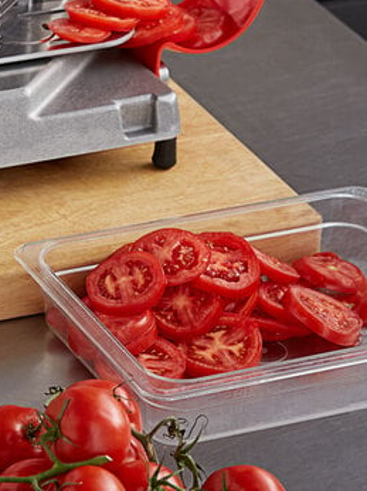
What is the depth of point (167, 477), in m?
2.198
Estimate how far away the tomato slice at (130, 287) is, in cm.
240.4
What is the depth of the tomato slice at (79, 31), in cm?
259.4
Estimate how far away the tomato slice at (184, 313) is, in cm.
238.2
